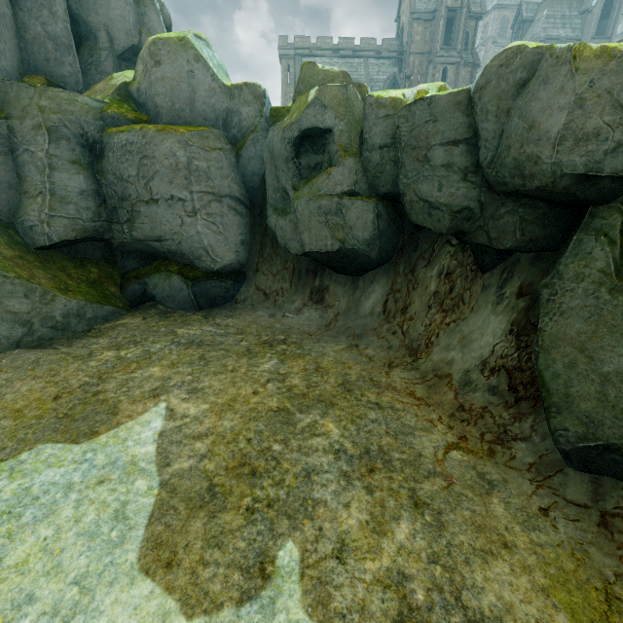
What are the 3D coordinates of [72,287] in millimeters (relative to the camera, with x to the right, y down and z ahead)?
(-7558, -754, 9852)

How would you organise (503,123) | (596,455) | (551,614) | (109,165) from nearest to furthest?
(551,614), (596,455), (503,123), (109,165)

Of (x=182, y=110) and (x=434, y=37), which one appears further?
(x=434, y=37)

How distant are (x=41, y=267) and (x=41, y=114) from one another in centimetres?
448

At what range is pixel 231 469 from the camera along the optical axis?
5.01 m

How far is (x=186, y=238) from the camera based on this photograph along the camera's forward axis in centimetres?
1070

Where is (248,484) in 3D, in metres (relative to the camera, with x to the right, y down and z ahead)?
(-0.96, 2.65, 4.77)

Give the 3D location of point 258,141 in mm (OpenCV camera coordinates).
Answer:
(-1919, -6143, 11266)

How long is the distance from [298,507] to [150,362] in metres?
5.50

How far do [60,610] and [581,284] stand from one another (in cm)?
791

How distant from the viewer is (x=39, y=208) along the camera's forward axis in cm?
930

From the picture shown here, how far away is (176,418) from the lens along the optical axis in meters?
6.10

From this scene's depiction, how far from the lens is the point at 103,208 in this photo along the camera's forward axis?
1048cm

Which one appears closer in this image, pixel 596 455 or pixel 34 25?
pixel 596 455

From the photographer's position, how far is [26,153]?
364 inches

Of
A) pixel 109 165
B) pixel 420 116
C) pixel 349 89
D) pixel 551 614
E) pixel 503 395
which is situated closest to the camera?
pixel 551 614

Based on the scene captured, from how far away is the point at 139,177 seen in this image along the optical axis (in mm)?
10195

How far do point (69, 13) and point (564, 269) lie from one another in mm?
20274

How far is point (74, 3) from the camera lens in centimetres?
1310

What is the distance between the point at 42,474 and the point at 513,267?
30.9 ft

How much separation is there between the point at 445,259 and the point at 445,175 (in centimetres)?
221

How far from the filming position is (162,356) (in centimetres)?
825

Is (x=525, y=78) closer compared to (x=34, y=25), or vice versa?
(x=525, y=78)
